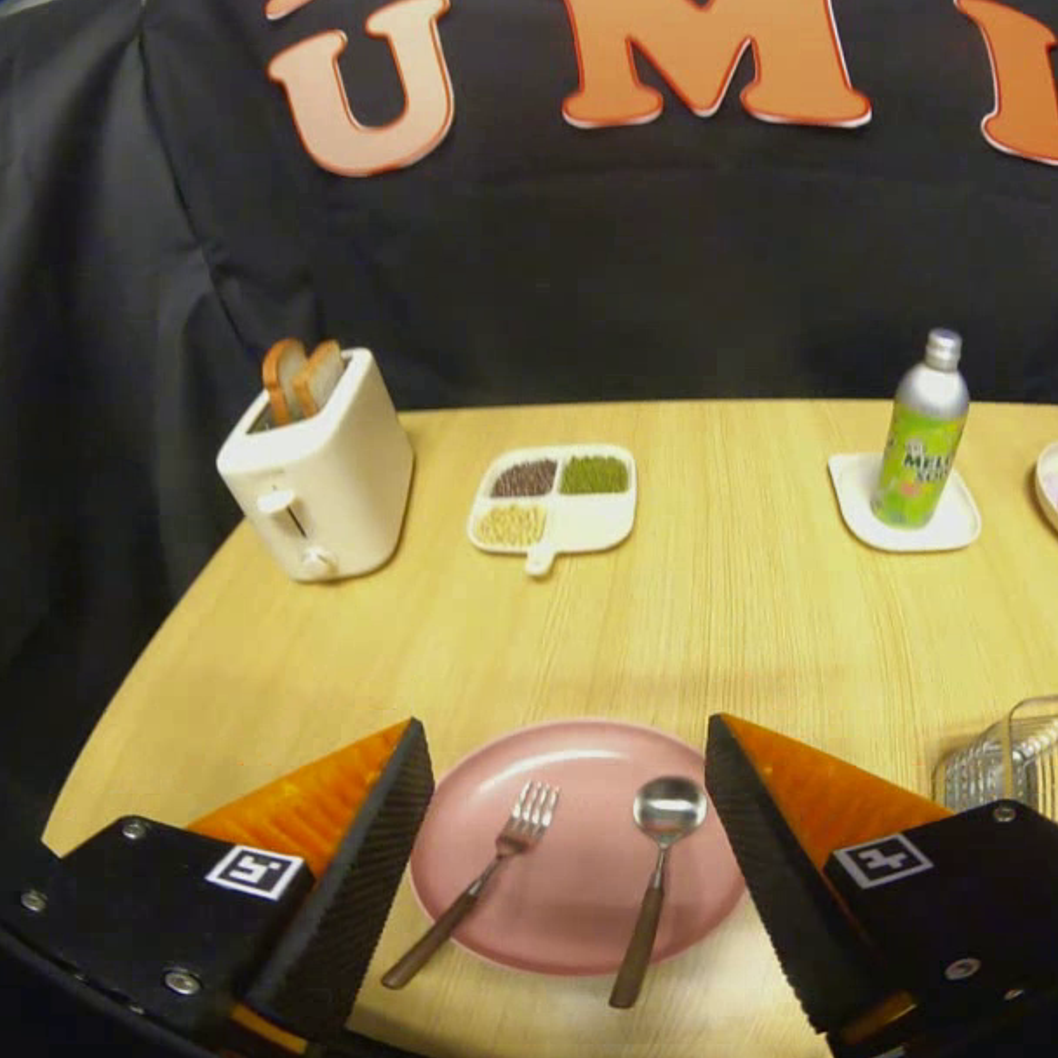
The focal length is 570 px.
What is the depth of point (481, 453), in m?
0.688
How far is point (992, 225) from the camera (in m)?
0.468
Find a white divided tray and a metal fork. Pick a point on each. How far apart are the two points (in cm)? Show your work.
White divided tray: at (552, 502), depth ≈ 55.7 cm
Metal fork: at (475, 886), depth ≈ 25.5 cm
Gap in the image plane ≈ 25.8 cm
Depth gap = 55.7 − 25.5 = 30.2 cm
Total distance = √(gap in the image plane² + depth gap²) = √(25.8² + 30.2²) = 39.7 cm
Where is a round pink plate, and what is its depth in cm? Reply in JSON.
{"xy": [576, 910], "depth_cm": 24.3}
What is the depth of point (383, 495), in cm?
52.4
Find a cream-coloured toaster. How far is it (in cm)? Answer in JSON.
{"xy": [317, 463], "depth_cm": 43.0}
